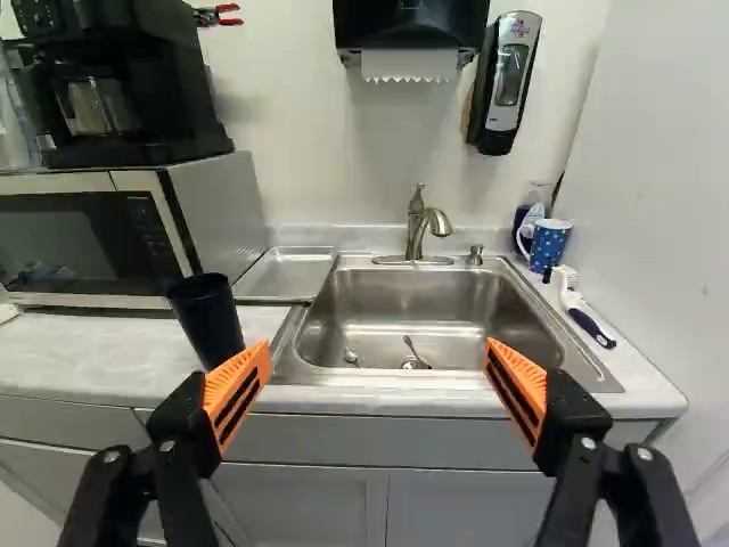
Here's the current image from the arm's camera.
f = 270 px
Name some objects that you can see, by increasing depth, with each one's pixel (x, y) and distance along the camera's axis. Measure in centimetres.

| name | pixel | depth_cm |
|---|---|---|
| black cup | [203, 304] | 40.6 |
| black coffee maker | [101, 83] | 50.4 |
| black paper towel dispenser | [457, 26] | 50.8 |
| silver microwave | [113, 237] | 52.0 |
| dish brush | [573, 303] | 63.9 |
| blue polka dot mug | [550, 238] | 72.6 |
| silver faucet | [422, 218] | 72.6 |
| metal spoon | [350, 356] | 78.7 |
| dish soap bottle | [533, 207] | 79.1 |
| metal tray | [284, 275] | 79.7 |
| stainless steel sink | [367, 317] | 88.8 |

